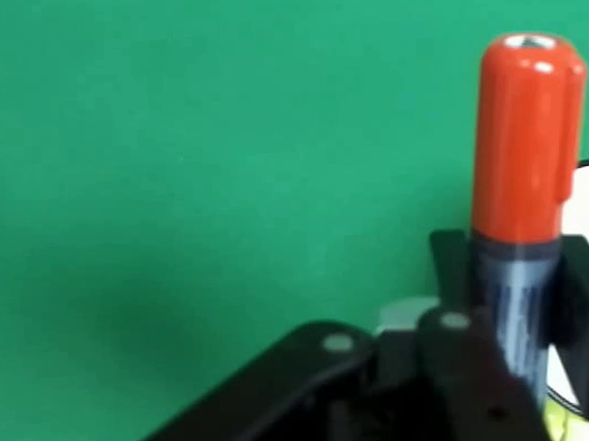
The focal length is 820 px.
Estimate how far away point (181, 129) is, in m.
0.36
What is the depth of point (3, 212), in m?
0.34
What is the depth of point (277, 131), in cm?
36.8
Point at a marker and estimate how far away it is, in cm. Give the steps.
Position in the image: (533, 69)
Endpoints: (471, 212), (559, 221)
Apparent size = √((559 − 471)² + (221 − 212)²) = 88 px
Actual size ≈ 1.6 cm
Distance from the camera = focal length × actual size ÷ apparent size = 820 × 1.6 ÷ 88 = 14.9 cm
